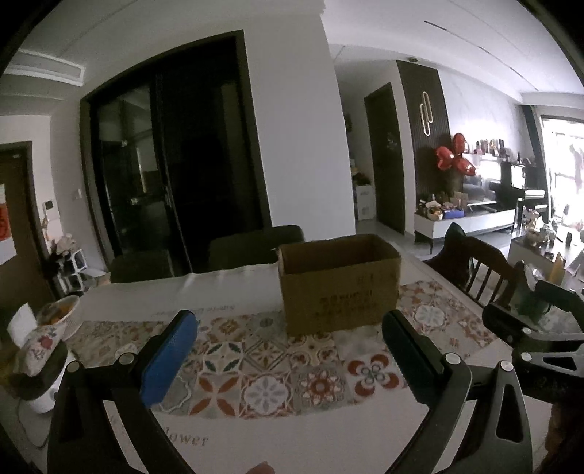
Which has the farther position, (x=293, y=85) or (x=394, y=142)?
(x=394, y=142)

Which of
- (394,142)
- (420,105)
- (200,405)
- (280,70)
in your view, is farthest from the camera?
(394,142)

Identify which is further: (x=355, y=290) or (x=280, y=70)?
(x=280, y=70)

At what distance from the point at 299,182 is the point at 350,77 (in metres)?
2.466

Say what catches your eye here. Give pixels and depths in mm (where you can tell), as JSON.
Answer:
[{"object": "pale basket", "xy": [64, 314]}, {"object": "dining table", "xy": [299, 430], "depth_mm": 239}, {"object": "open-topped cardboard box", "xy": [339, 288], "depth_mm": 390}]

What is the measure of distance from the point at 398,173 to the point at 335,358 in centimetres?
289.0

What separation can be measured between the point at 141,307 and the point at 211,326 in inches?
12.59

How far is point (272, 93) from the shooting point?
1210mm

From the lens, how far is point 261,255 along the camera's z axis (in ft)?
2.711

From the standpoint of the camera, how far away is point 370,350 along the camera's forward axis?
0.366 m

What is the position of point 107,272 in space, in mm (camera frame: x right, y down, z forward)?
(-1648, 221, 1532)

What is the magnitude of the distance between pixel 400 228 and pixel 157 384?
3.239 m

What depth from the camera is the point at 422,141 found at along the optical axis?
2.059 meters

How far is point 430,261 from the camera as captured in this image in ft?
2.274

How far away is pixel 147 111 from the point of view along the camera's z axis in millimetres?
1240

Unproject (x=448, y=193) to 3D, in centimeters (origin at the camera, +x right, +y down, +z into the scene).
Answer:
(197.8, -68.6, 222.8)

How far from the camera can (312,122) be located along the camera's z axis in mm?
1307

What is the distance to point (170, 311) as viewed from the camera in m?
0.576
